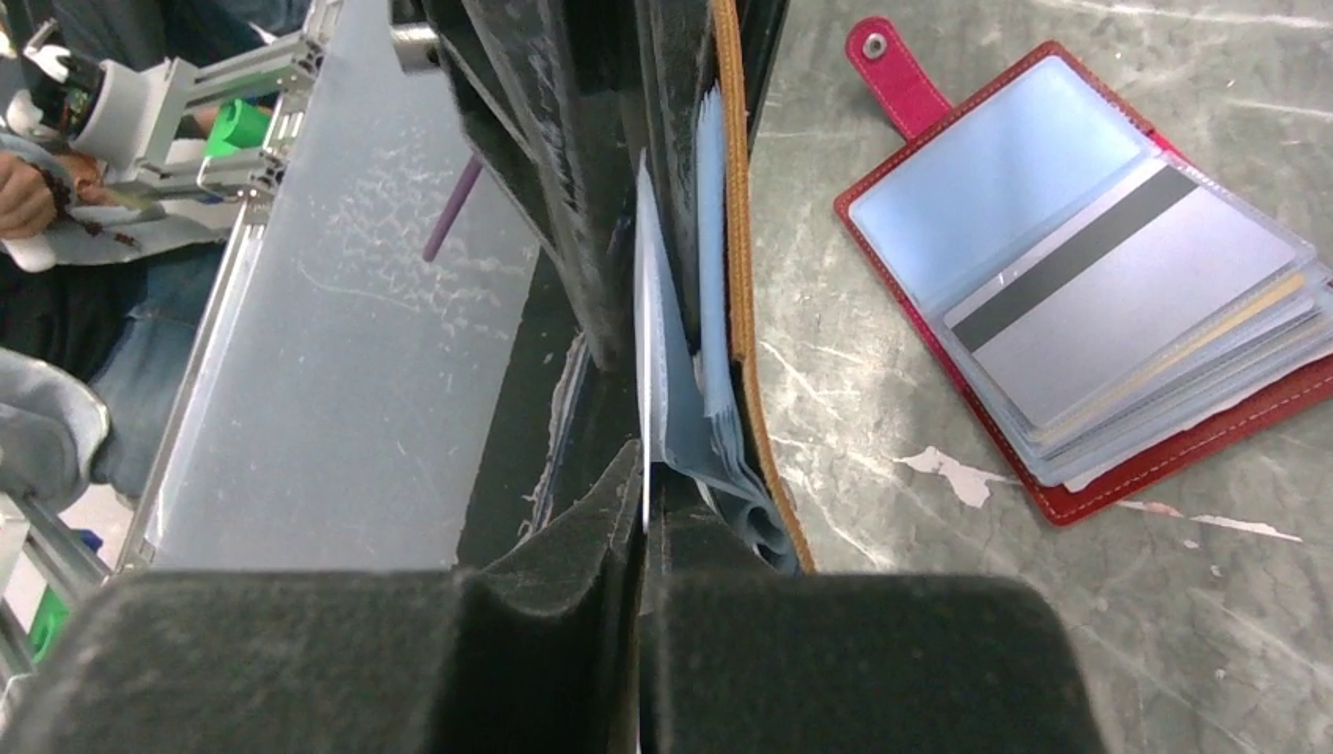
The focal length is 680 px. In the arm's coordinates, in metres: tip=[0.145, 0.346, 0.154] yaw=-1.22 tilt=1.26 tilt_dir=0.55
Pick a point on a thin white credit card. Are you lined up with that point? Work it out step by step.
Thin white credit card: pixel (642, 362)
Spot straight below the gripper: (866, 523)
Offset right in the picture ≈ 0.016 m, ignoring height (the point only appears left of the landing spot because of the viewpoint)
Offset up in the picture ≈ 0.011 m
Picture right, in the arm's axes = (cos(yaw), sin(yaw)) = (cos(-1.22), sin(-1.22)) = (0.344, -0.939)
Picture up, in the arm's axes = (-sin(yaw), cos(yaw)) = (0.939, 0.344)
Move = offset right · picture right + offset up · picture up = 0.016 · (0.344, -0.939) + 0.011 · (0.939, 0.344) = (0.016, -0.011) m
New position = tip + move = (0.145, 0.346) + (0.016, -0.011) = (0.161, 0.335) m
Length of the move = √(0.016² + (-0.011)²) = 0.019 m
Lined up (within 0.02 m)? 0.019 < 0.02, so yes
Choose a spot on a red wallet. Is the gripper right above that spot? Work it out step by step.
Red wallet: pixel (1086, 283)
Spot straight below the gripper: (866, 523)
Offset right in the picture ≈ 0.087 m
Offset up in the picture ≈ 0.070 m
Picture right, in the arm's axes = (cos(yaw), sin(yaw)) = (cos(-1.22), sin(-1.22)) = (0.344, -0.939)
Picture up, in the arm's axes = (-sin(yaw), cos(yaw)) = (0.939, 0.344)
Move = offset right · picture right + offset up · picture up = 0.087 · (0.344, -0.939) + 0.070 · (0.939, 0.344) = (0.096, -0.058) m
New position = tip + move = (0.145, 0.346) + (0.096, -0.058) = (0.241, 0.288) m
Length of the move = √(0.096² + (-0.058)²) = 0.112 m
Lined up (within 0.02 m)? 0.112 ≥ 0.02, so no
